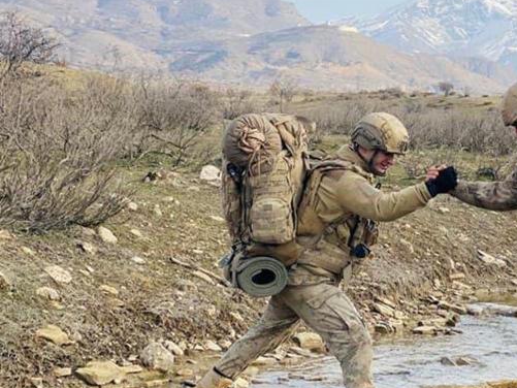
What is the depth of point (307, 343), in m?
11.352
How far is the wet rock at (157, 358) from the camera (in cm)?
991.4
